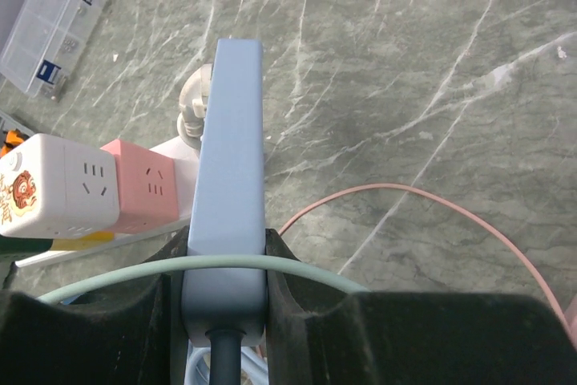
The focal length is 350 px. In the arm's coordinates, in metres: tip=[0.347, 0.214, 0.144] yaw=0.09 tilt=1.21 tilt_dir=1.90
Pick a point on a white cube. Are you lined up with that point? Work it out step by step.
White cube: at (56, 172)
Spot straight below the gripper: (331, 255)
Error right in the picture ≈ -0.123 m
Error up in the picture ≈ 0.046 m
Picture right, in the arm's axes = (cos(yaw), sin(yaw)) = (cos(0.09), sin(0.09)) = (0.996, 0.090)
Picture up, in the arm's axes = (-sin(yaw), cos(yaw)) = (-0.090, 0.996)
Move = error right * picture right + error up * picture up = -0.123 * (0.996, 0.090) + 0.046 * (-0.090, 0.996) = (-0.127, 0.035) m
Goal = tip + move = (0.347, 0.214) + (-0.127, 0.035) = (0.220, 0.249) m
Distance to move = sqrt((-0.127)^2 + 0.035^2) = 0.132 m
Lined up (within 0.02 m)? 0.132 >= 0.02, so no
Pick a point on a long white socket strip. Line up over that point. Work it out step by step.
Long white socket strip: at (174, 148)
Spot straight below the gripper: (331, 255)
Error right in the picture ≈ -0.125 m
Error up in the picture ≈ 0.098 m
Picture right, in the arm's axes = (cos(yaw), sin(yaw)) = (cos(0.09), sin(0.09)) = (0.996, 0.090)
Picture up, in the arm's axes = (-sin(yaw), cos(yaw)) = (-0.090, 0.996)
Move = error right * picture right + error up * picture up = -0.125 * (0.996, 0.090) + 0.098 * (-0.090, 0.996) = (-0.133, 0.086) m
Goal = tip + move = (0.347, 0.214) + (-0.133, 0.086) = (0.214, 0.300) m
Distance to move = sqrt((-0.133)^2 + 0.086^2) = 0.158 m
Already lined up (within 0.02 m)? 0.158 >= 0.02, so no
